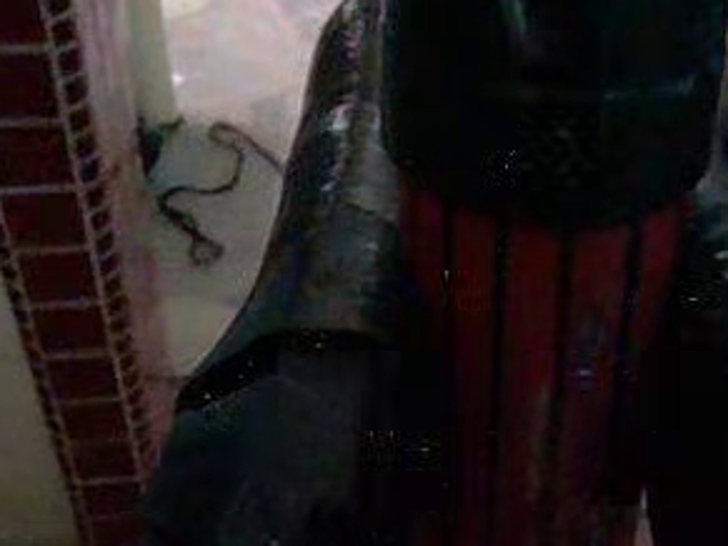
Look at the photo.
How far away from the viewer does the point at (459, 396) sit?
7.4 centimeters.
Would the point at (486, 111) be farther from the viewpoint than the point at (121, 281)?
No.
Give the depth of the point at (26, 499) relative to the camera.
87.6 centimeters.
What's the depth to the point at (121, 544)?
91.0 centimeters.
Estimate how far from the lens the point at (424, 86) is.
6.1 centimeters.
